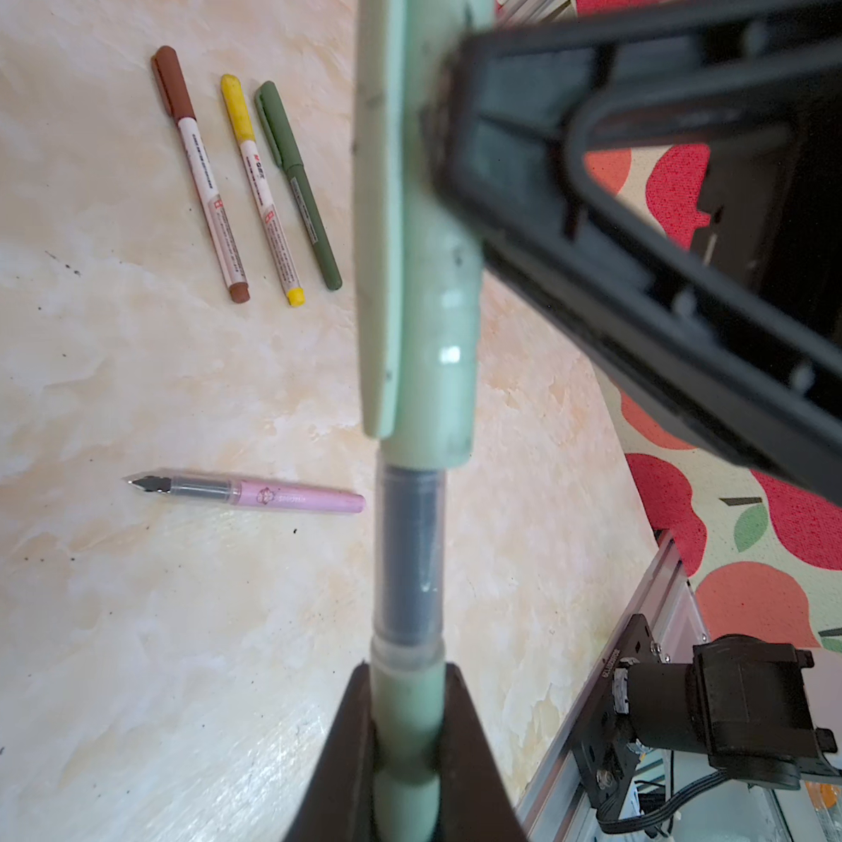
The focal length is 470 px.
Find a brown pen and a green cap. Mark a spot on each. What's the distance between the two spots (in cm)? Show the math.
Brown pen: at (166, 60), depth ≈ 26.4 cm
Green cap: at (279, 133), depth ≈ 31.4 cm
Difference across the image ≈ 5.1 cm
Depth difference = 31.4 − 26.4 = 5.0 cm
Total distance = √(difference across the image² + depth difference²) = √(5.1² + 5.0²) = 7.1 cm
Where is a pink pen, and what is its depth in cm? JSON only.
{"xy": [227, 489], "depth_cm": 21.9}
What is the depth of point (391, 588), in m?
0.066
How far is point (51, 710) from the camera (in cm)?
16.2
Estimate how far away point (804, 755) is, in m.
0.317
